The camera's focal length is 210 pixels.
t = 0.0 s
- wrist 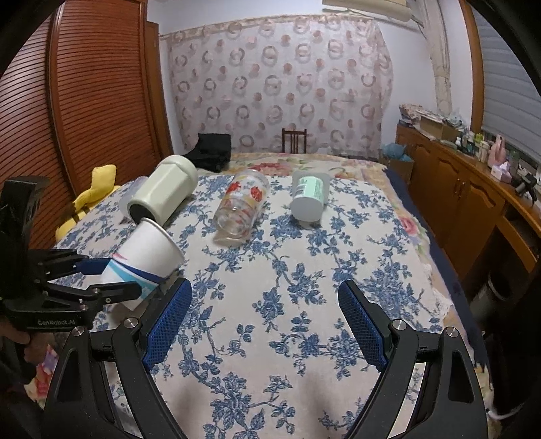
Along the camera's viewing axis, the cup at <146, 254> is 0.180 metres out.
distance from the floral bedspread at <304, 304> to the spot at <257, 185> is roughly 0.182 metres
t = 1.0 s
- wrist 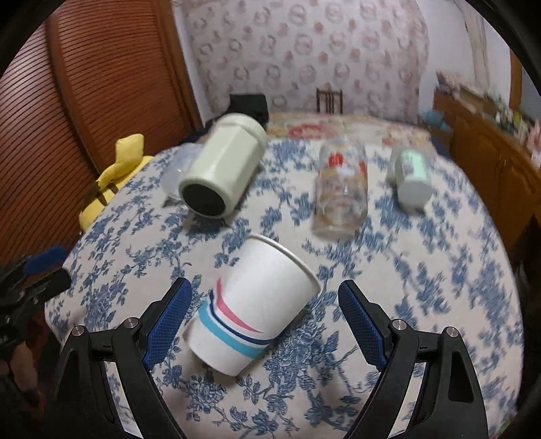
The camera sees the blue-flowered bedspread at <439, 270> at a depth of 0.153 metres.
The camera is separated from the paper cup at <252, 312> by 0.109 metres.
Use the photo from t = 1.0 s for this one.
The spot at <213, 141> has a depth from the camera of 0.236 metres.
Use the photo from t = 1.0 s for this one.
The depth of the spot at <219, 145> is 0.230 metres.
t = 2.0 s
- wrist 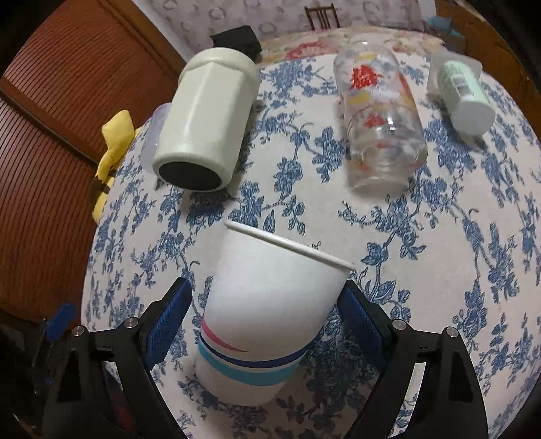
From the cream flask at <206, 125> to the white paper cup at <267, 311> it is 0.131 metres.
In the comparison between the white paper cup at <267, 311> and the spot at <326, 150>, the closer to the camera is the white paper cup at <267, 311>.
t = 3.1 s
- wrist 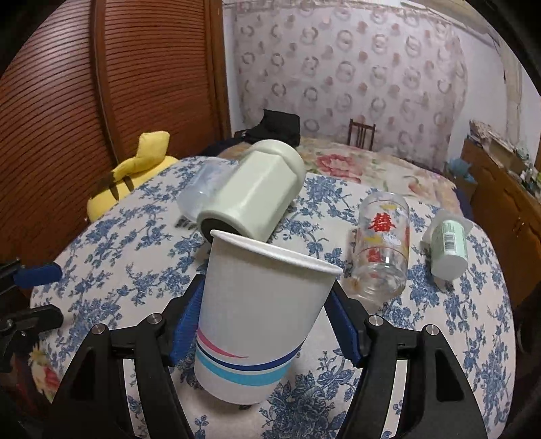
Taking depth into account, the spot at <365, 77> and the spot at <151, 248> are 2.004 metres apart.
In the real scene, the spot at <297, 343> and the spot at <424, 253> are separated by 0.227 metres, point to point.
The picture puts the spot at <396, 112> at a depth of 1.397 metres.
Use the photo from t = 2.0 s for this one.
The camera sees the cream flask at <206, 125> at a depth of 0.137 metres.
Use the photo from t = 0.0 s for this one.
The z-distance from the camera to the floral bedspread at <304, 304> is 0.197 metres.
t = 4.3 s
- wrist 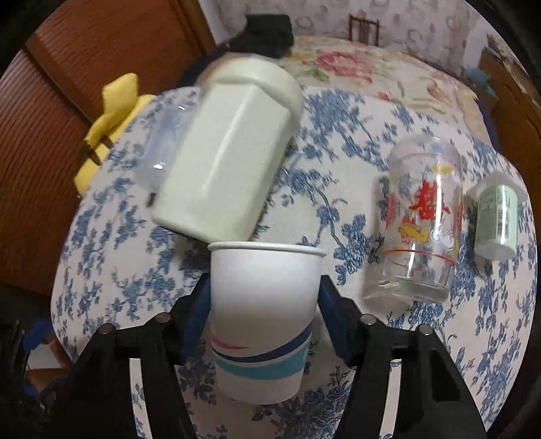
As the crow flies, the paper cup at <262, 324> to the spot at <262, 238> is 0.088 metres.
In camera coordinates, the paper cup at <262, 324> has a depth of 0.079 metres.
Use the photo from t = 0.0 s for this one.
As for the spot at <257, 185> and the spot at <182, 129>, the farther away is the spot at <182, 129>.
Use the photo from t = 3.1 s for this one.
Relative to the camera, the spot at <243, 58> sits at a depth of 1.613 metres.
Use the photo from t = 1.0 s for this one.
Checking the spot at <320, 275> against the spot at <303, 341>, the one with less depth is the spot at <303, 341>.
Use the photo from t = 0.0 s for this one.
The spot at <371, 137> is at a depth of 1.774 metres.
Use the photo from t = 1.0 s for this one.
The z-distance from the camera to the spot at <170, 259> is 0.217 metres.
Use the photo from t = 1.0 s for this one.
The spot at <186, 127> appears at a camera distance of 1.173 metres.
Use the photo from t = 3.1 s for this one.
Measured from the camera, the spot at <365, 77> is 1.335 metres away.
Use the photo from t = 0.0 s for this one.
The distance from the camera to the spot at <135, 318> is 0.070 metres.
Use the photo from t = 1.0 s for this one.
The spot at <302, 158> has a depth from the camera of 0.322 metres.
